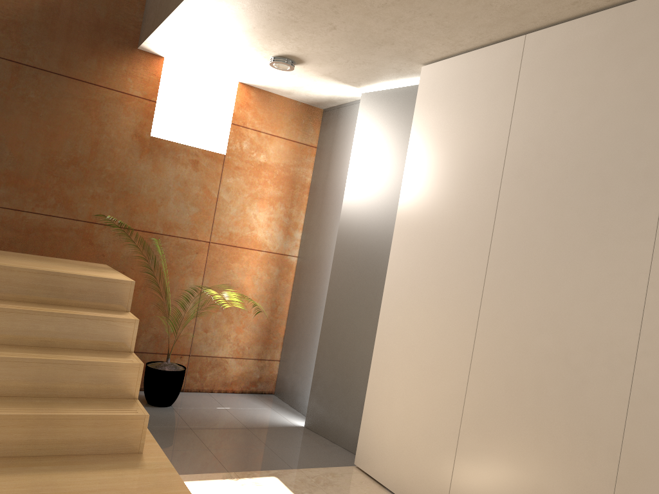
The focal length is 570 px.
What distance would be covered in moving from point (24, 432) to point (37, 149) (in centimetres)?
220

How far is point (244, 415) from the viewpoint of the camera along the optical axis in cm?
421

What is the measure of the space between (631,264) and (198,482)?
7.35 ft

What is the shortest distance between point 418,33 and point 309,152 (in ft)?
6.67

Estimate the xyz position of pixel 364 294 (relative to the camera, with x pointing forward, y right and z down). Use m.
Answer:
(3.92, 0.24, 0.33)

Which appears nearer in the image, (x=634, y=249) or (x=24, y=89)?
(x=634, y=249)

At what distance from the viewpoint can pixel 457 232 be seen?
302 cm

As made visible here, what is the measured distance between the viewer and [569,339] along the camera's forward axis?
236 cm

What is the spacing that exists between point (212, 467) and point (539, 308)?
1.95 metres

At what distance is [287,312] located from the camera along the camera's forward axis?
4969 millimetres

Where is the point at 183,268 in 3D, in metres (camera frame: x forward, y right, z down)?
(4.47, -1.14, 0.17)

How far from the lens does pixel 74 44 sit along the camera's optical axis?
397 cm

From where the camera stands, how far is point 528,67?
278cm

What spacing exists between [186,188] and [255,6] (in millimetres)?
1751

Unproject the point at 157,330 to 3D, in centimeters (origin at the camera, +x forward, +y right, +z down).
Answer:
(441, -133, 65)

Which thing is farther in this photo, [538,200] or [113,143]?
[113,143]

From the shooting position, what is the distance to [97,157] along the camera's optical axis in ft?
13.5

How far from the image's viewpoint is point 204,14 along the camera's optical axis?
10.9 feet

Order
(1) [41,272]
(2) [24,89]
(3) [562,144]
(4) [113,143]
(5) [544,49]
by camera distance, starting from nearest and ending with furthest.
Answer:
(3) [562,144] < (5) [544,49] < (1) [41,272] < (2) [24,89] < (4) [113,143]

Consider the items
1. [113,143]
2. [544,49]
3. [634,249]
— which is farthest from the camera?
[113,143]

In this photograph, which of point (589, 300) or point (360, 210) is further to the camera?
point (360, 210)

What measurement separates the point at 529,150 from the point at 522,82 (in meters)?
0.37

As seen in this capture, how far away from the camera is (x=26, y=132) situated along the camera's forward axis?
3.86 m
